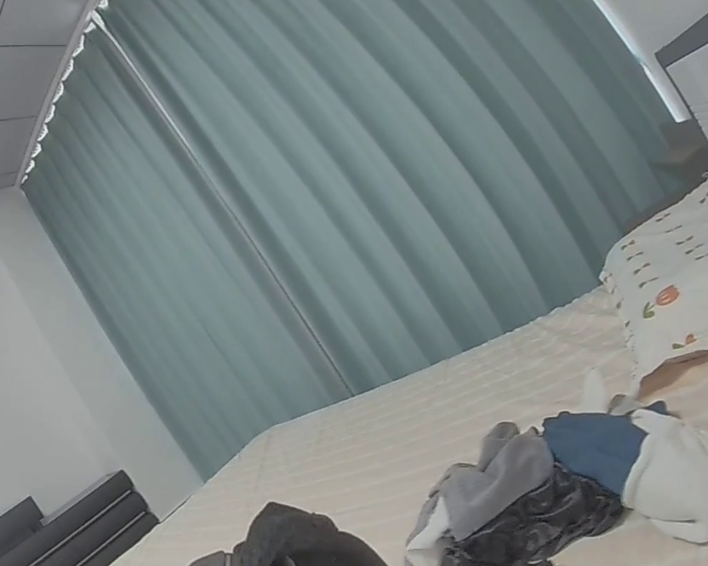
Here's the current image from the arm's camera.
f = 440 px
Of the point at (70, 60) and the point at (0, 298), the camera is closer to the point at (70, 60).
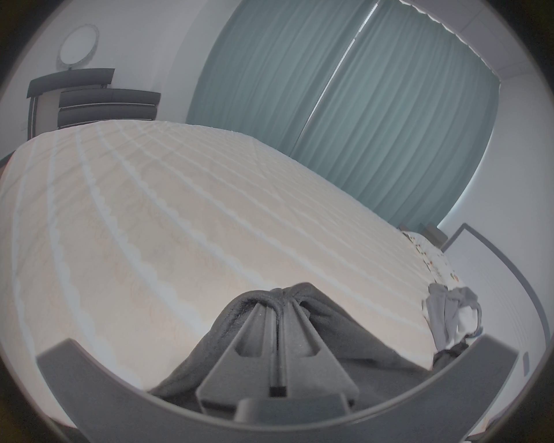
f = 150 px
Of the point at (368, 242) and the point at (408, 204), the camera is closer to the point at (368, 242).
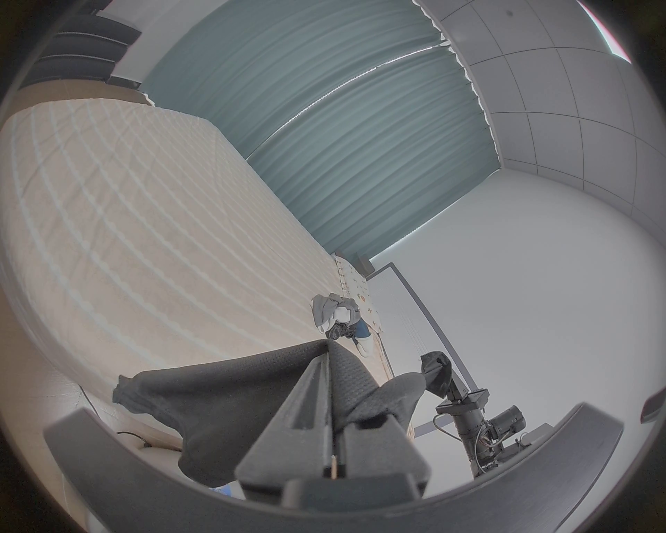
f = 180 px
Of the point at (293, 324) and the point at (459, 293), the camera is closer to the point at (293, 324).
